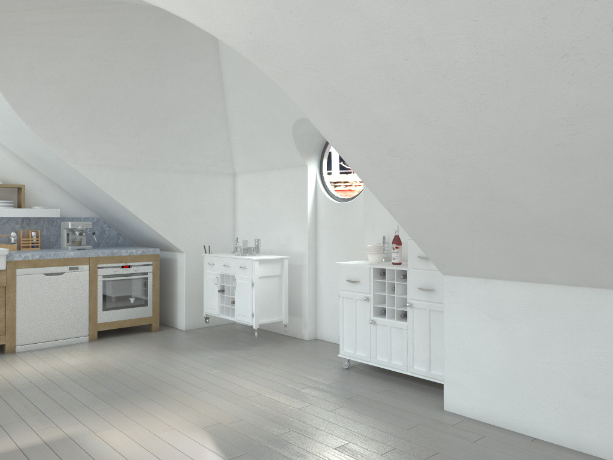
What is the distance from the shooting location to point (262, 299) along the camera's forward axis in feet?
17.8

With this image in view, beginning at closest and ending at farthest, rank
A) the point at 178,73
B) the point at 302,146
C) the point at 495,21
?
the point at 495,21 → the point at 178,73 → the point at 302,146

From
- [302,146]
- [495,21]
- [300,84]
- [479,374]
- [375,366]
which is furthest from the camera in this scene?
[302,146]

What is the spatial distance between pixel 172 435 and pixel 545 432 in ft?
7.18

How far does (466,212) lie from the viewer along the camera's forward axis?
9.33 ft

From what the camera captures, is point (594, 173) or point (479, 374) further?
point (479, 374)

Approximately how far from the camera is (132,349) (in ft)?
17.4

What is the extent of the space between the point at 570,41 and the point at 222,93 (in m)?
4.17

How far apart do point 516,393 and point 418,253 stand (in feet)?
3.89

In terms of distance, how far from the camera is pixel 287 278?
5.60m

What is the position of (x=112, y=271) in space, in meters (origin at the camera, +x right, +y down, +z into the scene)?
(-2.13, 0.63, 5.84)

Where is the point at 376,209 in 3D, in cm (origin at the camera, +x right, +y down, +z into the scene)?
(66, -4, 498)

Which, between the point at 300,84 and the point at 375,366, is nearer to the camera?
the point at 300,84

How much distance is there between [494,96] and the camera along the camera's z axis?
2082mm

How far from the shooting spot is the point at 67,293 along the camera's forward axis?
551cm

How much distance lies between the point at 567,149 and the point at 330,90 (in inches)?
41.8

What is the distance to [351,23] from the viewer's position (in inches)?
82.9

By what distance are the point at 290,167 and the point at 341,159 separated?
122 feet

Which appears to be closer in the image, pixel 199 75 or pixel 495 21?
pixel 495 21

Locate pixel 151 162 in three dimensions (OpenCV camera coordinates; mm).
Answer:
(-1730, -582, 5933)

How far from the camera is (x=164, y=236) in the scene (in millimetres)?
6081

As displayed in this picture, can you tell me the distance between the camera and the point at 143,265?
6078mm

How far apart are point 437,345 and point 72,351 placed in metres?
3.56
